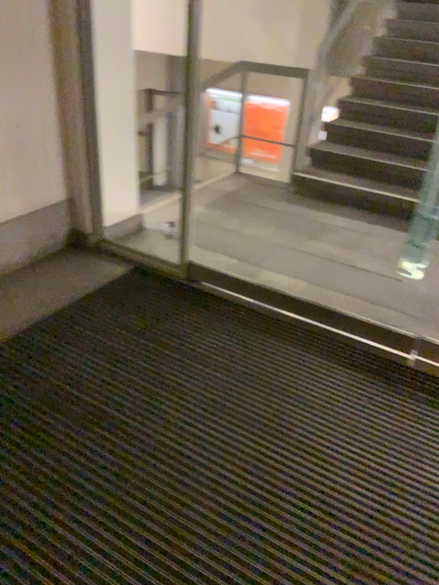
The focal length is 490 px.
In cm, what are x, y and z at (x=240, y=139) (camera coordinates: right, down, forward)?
(19, -131, 436)

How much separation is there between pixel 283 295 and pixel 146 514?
1353mm

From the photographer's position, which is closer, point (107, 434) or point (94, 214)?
point (107, 434)

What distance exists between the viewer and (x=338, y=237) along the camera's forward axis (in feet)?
11.1

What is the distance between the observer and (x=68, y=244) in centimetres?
297

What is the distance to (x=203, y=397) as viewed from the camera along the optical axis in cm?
194

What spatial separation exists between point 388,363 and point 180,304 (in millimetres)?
1044

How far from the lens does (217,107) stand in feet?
14.0

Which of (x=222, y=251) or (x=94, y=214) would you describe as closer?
(x=94, y=214)

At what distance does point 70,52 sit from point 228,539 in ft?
7.68

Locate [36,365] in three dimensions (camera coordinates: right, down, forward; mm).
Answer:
(-753, 329, 2027)

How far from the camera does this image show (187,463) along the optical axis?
1.66m

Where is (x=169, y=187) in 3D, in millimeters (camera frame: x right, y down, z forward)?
(-432, -865, 4289)

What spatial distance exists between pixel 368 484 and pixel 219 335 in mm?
939

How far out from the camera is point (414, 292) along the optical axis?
2.80m

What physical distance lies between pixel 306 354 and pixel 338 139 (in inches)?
107

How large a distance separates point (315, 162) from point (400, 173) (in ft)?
2.32

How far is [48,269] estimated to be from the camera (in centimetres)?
274

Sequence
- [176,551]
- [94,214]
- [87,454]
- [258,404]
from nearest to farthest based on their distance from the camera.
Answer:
1. [176,551]
2. [87,454]
3. [258,404]
4. [94,214]

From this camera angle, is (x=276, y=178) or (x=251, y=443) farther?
(x=276, y=178)

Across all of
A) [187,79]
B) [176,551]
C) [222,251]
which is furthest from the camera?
[222,251]

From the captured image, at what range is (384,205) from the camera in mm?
3959

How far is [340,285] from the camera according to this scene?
2.79m
